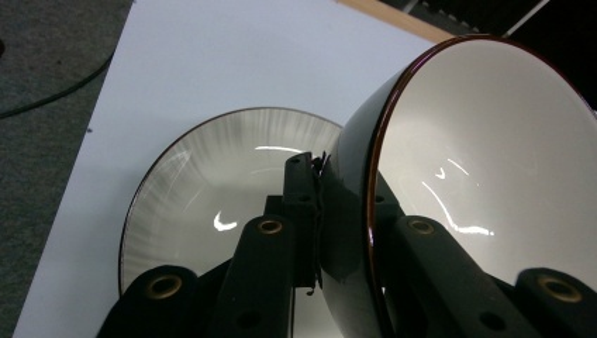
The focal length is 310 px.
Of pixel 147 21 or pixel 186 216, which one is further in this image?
pixel 147 21

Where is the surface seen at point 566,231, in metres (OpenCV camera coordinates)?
(0.124, 0.029, 0.140)

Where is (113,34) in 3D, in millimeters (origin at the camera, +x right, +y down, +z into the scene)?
(-595, -433, 972)

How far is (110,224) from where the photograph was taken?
0.151 m

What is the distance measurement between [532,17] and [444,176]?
7.341 ft

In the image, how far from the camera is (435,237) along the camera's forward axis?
0.224 ft

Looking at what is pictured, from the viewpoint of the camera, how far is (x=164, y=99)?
0.659ft

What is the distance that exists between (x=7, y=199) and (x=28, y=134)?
0.168 meters

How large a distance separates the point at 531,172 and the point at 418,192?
0.054 meters

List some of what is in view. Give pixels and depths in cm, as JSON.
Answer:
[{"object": "plate", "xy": [213, 185], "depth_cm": 17.5}]

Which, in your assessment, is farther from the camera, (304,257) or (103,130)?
(103,130)

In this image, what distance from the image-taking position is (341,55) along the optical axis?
31.7 centimetres

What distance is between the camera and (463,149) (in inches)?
6.37

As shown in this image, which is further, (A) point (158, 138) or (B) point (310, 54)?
(B) point (310, 54)

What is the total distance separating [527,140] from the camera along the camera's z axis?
14.7 centimetres

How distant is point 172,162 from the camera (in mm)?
152

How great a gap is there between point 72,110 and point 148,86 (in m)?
0.787

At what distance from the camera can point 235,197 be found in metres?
0.181
